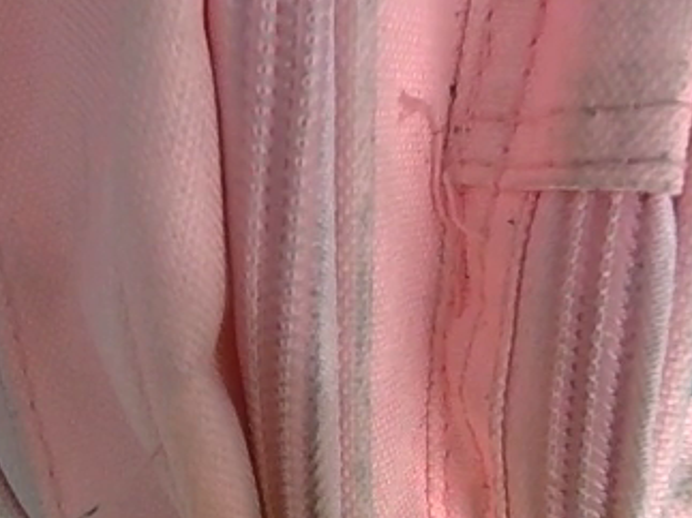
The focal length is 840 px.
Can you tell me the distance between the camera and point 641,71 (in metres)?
0.088

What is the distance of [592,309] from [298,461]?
0.035 metres

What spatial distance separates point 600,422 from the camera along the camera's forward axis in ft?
0.311

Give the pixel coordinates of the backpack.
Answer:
(431, 185)

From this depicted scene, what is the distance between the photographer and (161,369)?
0.254 ft

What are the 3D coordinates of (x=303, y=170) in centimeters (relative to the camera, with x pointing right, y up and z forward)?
(-0.4, 0.8, 7.5)

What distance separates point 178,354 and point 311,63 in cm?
2.9

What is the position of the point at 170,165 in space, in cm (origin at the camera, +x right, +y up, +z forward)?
(-1.6, 0.8, 7.3)

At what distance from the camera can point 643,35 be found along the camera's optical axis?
87 mm

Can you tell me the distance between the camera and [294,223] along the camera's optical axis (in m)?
0.076

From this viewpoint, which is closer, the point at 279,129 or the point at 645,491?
the point at 279,129

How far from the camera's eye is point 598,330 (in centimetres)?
9.3

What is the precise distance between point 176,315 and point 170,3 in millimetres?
27

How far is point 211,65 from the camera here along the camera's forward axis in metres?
0.074

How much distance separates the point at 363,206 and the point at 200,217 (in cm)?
1.6

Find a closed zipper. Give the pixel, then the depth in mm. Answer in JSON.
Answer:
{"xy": [283, 227], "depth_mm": 76}

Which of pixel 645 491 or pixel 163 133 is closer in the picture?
pixel 163 133

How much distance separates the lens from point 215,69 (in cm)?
7.4
